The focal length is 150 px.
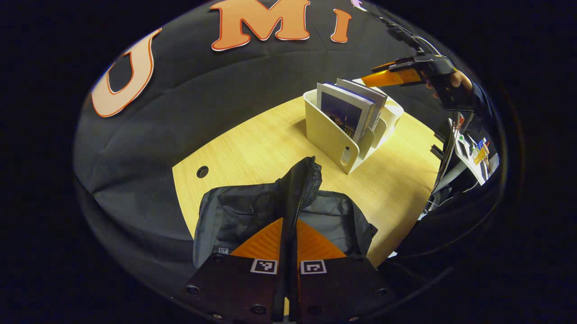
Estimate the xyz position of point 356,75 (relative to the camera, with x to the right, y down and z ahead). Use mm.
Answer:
(428, -630, 654)

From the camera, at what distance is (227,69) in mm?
340

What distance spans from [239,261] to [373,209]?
400 mm

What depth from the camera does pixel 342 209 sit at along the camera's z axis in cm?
33.8

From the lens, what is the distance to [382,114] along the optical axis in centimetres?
39.4

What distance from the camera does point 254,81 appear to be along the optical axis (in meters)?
0.444

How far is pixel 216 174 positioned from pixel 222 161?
0.061 metres

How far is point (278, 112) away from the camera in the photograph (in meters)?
0.623

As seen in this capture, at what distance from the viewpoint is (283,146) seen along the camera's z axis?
506 mm

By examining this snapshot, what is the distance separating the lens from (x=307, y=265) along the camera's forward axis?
0.063 metres

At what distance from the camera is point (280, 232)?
0.108m

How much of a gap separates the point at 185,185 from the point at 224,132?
0.306 meters

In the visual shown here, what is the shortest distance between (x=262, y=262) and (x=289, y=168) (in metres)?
0.389

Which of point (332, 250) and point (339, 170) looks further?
point (339, 170)

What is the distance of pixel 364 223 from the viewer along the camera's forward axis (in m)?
0.294

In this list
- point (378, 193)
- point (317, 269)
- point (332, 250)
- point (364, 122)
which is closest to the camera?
point (317, 269)

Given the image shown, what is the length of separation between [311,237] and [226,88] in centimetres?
53.5

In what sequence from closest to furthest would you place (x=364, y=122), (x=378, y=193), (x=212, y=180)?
(x=364, y=122), (x=378, y=193), (x=212, y=180)

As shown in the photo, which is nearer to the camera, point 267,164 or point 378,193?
point 378,193

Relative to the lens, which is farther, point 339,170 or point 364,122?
point 339,170

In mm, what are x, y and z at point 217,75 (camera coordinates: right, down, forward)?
(-229, -331, 339)

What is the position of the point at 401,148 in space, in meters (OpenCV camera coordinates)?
(0.469, -0.078, 0.450)

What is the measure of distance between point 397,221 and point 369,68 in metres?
0.927
